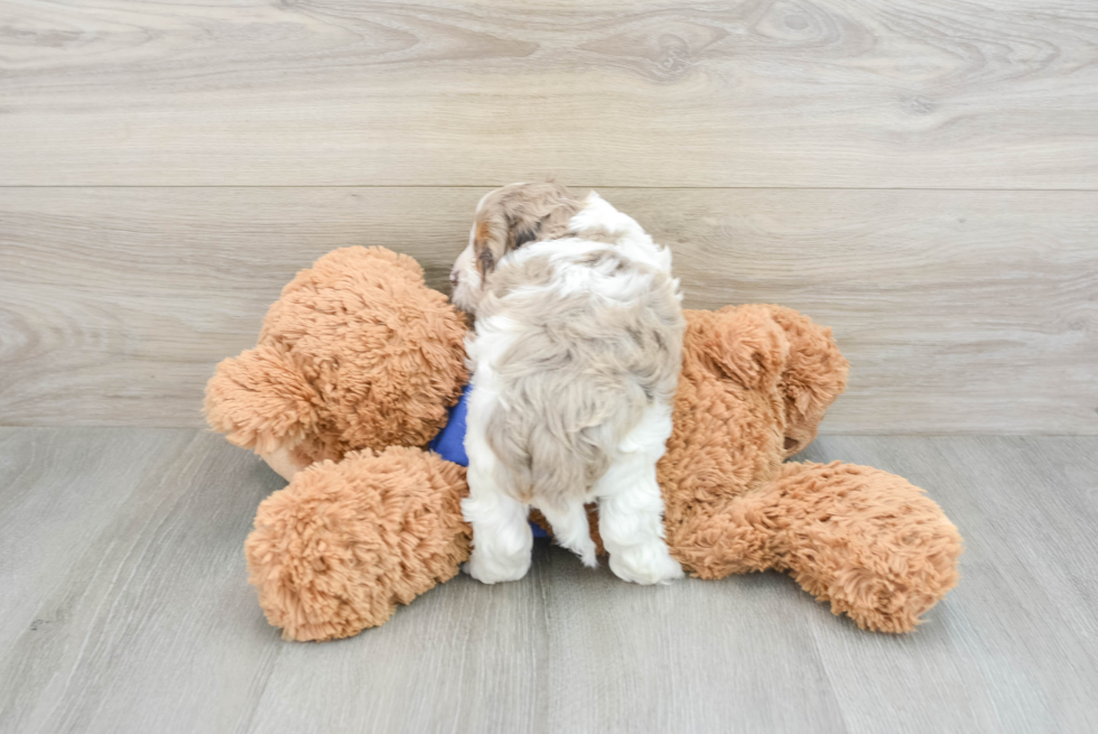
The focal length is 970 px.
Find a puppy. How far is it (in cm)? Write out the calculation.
Location: (568, 381)
Endpoints: (558, 186), (585, 563)
Size in pixels = sqrt((585 - 558)^2 + (563 - 186)^2) = 378 px
Physical size ≈ 22.4 cm
Distance from the camera = focal length * physical size / size in pixels = 970 * 22.4 / 378 = 57.5 cm
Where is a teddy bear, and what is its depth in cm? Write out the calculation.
Location: (406, 499)
Endpoints: (210, 420), (955, 527)
Size in pixels = sqrt((955 - 210)^2 + (527 - 420)^2) = 753 px
Physical size ≈ 48.3 cm
Distance from the camera = focal length * physical size / size in pixels = 970 * 48.3 / 753 = 62.2 cm
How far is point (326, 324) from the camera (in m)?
0.623
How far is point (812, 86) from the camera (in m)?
0.676
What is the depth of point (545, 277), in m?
0.579
